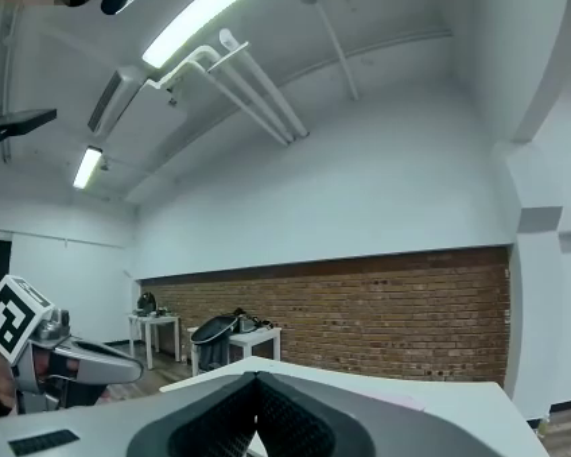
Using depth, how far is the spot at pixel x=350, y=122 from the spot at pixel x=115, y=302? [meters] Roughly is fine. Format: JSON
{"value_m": 4.9}

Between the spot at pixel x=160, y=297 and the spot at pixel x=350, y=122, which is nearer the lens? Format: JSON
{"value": "spot at pixel x=350, y=122"}

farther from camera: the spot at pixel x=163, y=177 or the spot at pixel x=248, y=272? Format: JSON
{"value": "spot at pixel x=163, y=177"}

